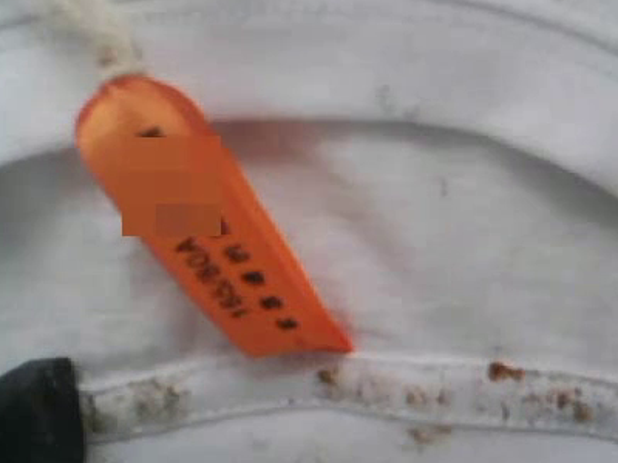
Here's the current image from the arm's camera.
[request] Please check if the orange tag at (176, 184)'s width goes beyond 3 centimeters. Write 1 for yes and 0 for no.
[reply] 0
